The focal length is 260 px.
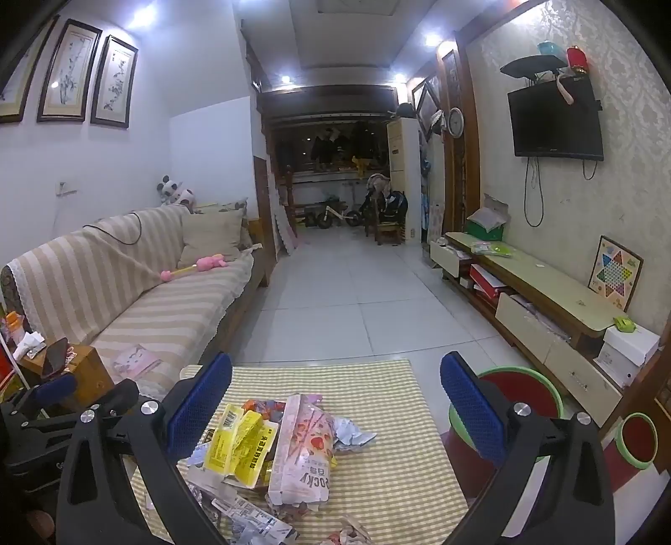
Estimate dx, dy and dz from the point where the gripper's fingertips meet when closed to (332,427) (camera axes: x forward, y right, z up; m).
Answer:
(0.197, -0.006, -0.169)

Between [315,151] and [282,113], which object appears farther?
[315,151]

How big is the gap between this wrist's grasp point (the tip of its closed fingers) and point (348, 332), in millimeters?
1375

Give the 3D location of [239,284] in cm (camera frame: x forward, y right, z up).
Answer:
(136.8, -53.2, -0.7)

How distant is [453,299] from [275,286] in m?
1.443

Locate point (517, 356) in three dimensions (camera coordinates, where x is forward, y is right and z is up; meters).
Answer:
(1.082, 0.967, -0.392)

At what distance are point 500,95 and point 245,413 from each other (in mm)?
2306

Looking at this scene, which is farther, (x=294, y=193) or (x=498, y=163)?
(x=294, y=193)

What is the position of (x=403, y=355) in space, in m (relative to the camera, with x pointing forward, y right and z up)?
(1.244, 0.343, -0.370)

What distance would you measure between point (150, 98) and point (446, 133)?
2774 mm

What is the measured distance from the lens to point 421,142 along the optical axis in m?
2.798

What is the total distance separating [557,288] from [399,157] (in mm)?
2598

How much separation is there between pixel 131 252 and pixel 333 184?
4.035m

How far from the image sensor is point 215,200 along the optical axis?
196.4 cm

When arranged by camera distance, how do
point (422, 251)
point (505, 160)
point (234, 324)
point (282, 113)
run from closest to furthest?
point (234, 324) → point (505, 160) → point (422, 251) → point (282, 113)

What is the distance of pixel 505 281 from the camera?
1220 mm

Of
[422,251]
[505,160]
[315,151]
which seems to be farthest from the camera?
[315,151]

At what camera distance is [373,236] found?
12.043 feet

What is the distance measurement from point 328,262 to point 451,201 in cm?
144.3

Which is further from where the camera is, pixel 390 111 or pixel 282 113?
pixel 282 113

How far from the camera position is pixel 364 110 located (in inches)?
138.40

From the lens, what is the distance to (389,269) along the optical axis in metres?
2.409

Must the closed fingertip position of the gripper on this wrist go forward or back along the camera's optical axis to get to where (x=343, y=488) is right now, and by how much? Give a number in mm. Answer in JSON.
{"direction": "forward", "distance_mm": 159}

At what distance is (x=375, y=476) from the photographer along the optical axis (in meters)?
0.306

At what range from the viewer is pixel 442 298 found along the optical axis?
177.8 cm

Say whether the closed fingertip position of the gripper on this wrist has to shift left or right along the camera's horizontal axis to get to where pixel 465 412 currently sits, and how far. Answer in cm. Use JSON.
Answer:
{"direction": "right", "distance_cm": 5.1}

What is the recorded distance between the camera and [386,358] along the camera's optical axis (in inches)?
48.67
